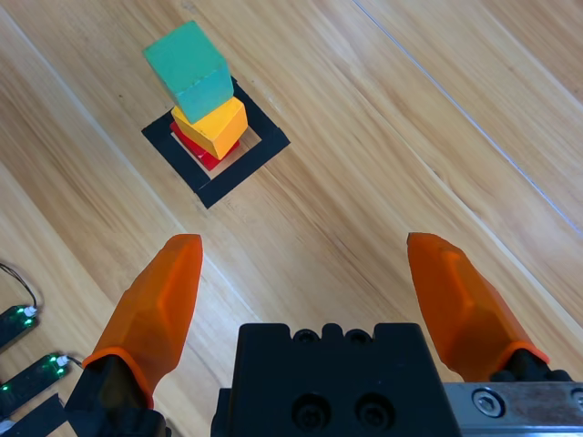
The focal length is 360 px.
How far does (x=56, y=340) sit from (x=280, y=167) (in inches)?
10.00

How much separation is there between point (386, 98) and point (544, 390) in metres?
0.33

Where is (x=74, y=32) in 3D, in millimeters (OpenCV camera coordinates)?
(-219, -196, 356)

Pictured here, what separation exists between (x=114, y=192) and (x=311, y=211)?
0.613ft

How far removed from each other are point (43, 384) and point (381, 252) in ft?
1.03

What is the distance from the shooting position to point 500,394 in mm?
74

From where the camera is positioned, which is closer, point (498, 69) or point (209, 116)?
point (209, 116)

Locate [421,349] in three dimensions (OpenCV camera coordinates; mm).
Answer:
(28, 27, 77)

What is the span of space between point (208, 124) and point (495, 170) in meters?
0.28

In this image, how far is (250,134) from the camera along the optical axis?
1.138ft

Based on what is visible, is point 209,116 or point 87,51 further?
point 87,51

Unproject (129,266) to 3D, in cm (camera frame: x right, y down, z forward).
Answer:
(-14.7, 3.7, 32.4)

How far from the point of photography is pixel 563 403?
0.07 metres

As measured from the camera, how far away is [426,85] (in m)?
0.36

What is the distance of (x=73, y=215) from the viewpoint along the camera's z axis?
329 millimetres

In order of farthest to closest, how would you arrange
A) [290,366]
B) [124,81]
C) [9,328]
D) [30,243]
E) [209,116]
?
1. [124,81]
2. [30,243]
3. [9,328]
4. [209,116]
5. [290,366]

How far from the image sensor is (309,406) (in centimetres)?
6.8

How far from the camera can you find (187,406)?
30.8 cm

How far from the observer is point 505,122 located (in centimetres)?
35.7

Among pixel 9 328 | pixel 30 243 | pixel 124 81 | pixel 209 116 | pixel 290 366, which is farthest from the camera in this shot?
pixel 124 81

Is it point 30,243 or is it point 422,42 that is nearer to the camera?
point 30,243

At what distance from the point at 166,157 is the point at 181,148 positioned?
0.65 inches

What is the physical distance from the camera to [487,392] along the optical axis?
7.5 centimetres
